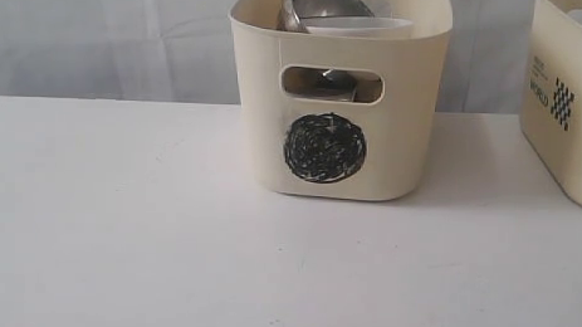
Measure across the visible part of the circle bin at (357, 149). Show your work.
Physical size ≈ 18.5 cm
Opposite edges: (238, 78), (436, 90)
Apparent size = sqrt((436 - 238)^2 + (90 - 78)^2) = 198 px
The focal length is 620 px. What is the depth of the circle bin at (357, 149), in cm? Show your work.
Depth = focal length * physical size / apparent size = 620 * 18.5 / 198 = 57.9 cm
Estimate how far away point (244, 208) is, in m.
0.584
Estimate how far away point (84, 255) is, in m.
0.511
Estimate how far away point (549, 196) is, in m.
0.620
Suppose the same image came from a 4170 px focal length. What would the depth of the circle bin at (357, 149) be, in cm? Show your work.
Depth = focal length * physical size / apparent size = 4170 * 18.5 / 198 = 389.6 cm
